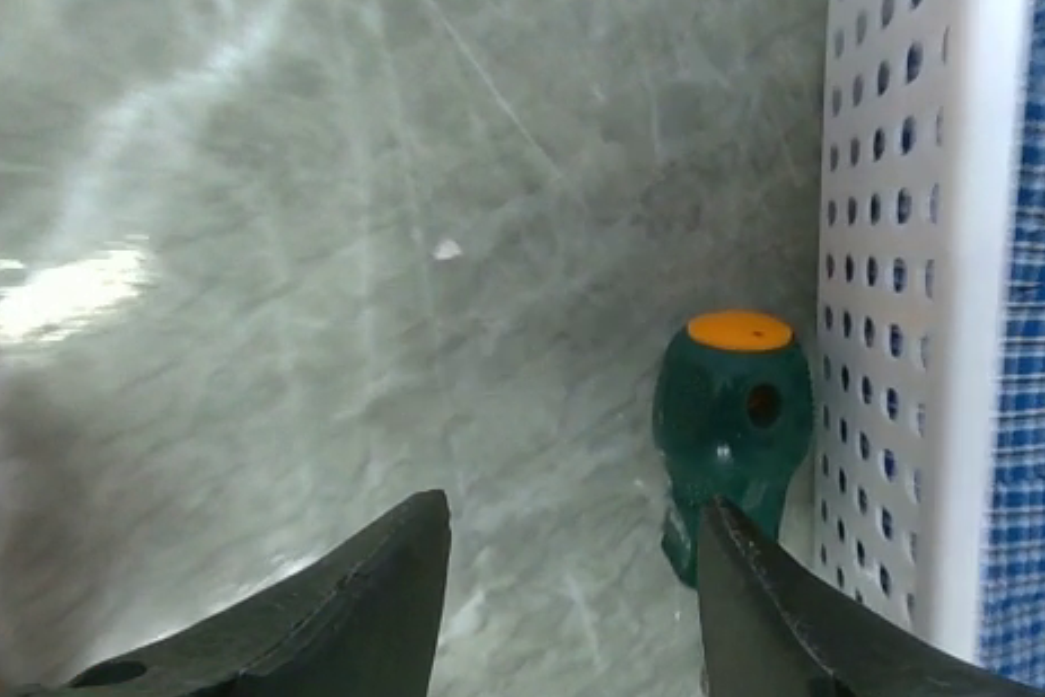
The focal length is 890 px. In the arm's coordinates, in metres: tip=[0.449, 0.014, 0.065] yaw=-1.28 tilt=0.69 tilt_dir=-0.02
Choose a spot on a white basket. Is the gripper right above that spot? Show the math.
White basket: at (931, 7)
Going straight down, the gripper lands at: (520, 437)
Offset right in the picture ≈ 0.052 m
Offset up in the picture ≈ 0.078 m
Picture right, in the arm's axes = (cos(yaw), sin(yaw)) = (cos(-1.28), sin(-1.28)) = (0.287, -0.958)
Picture up, in the arm's axes = (-sin(yaw), cos(yaw)) = (0.958, 0.287)
Move = offset right · picture right + offset up · picture up = 0.052 · (0.287, -0.958) + 0.078 · (0.958, 0.287) = (0.090, -0.027) m
Goal = tip + move = (0.449, 0.014) + (0.090, -0.027) = (0.539, -0.013) m
Length of the move = √(0.090² + (-0.027)²) = 0.094 m
Lined up (within 0.02 m)? 0.094 ≥ 0.02, so no
